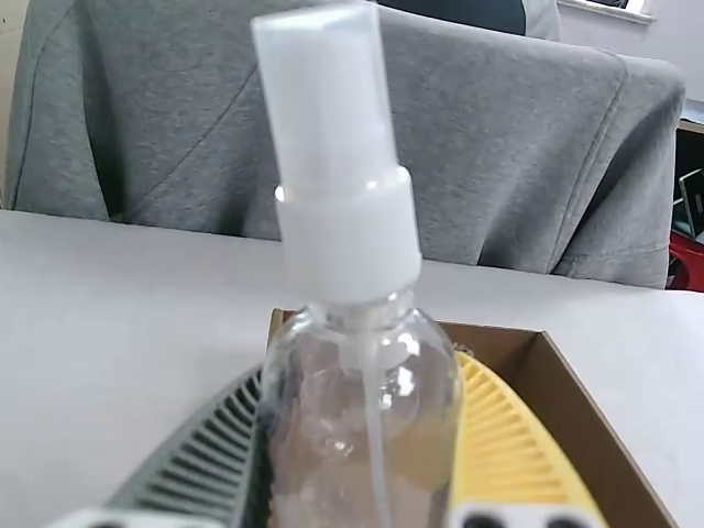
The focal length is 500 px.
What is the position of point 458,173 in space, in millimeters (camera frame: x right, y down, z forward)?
(93, -81, 434)

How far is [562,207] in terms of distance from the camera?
0.455 metres

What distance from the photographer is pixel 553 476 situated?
0.258 ft

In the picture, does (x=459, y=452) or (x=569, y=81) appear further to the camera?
(x=569, y=81)

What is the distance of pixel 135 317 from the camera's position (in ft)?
1.067

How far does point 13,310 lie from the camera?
31.1 centimetres

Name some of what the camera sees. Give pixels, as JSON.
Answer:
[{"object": "cardboard box", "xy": [572, 385]}, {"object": "clear bottle", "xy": [363, 418]}]

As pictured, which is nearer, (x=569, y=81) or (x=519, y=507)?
(x=519, y=507)

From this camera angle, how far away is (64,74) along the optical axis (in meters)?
0.378

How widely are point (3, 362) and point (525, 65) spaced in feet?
1.314

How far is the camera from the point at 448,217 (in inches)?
17.95

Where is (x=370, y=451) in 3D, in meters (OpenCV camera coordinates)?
(0.003, 0.032, 0.087)

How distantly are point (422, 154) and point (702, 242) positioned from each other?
1198 millimetres

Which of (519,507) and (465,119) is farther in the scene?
(465,119)

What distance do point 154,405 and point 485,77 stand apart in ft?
1.067

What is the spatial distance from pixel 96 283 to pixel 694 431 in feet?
1.352

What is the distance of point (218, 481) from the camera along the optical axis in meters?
0.087

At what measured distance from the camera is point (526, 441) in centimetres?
8.5
